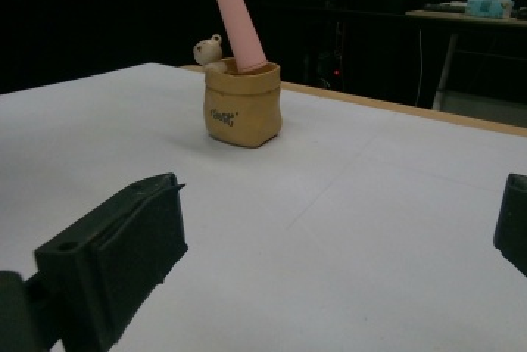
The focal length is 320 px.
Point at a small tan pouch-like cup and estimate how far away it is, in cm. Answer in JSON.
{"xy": [242, 97], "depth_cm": 30.9}
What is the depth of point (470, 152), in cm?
34.1
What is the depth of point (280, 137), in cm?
36.3
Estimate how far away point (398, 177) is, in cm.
29.3
